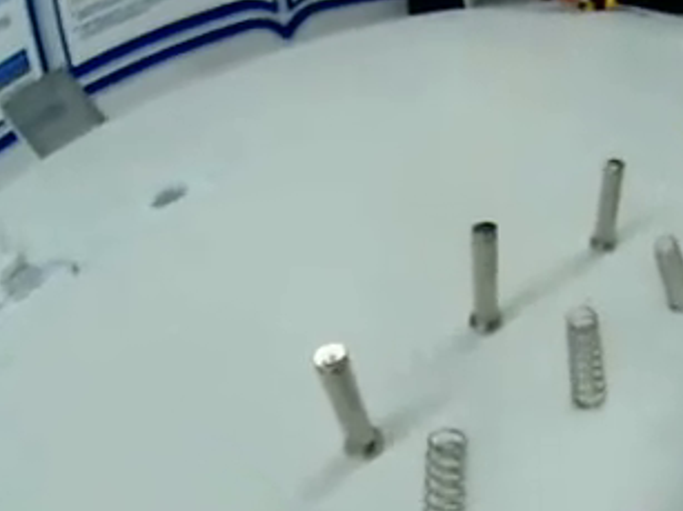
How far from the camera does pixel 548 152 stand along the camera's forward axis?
36.9 cm

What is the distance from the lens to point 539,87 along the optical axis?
1.696 ft

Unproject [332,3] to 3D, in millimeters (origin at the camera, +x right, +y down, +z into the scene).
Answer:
(-124, -1266, 2152)

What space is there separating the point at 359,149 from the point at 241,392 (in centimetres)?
26.8

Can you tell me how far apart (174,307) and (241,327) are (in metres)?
0.063

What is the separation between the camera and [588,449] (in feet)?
0.513

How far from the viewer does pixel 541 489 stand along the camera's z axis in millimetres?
149

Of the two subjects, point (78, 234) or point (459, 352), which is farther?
point (78, 234)

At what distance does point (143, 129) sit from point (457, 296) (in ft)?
2.157

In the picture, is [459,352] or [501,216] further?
[501,216]

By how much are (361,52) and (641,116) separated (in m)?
0.545

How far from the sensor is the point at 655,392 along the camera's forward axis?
0.167 meters

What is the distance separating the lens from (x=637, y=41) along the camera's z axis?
770 mm

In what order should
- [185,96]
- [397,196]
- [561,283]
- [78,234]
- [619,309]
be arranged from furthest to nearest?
[185,96] → [78,234] → [397,196] → [561,283] → [619,309]

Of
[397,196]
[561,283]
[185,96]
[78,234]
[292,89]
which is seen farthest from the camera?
[185,96]

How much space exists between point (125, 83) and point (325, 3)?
101.2 cm

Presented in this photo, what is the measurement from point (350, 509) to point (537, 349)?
114mm

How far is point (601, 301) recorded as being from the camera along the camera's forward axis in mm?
219

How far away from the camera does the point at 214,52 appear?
1.984 meters

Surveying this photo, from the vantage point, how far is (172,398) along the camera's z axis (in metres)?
0.233

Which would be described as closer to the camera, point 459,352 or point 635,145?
point 459,352

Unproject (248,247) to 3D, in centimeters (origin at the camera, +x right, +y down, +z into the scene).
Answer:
(-6.7, -0.7, 33.2)

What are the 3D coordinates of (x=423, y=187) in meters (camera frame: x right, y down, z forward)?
(0.060, -0.051, 0.349)
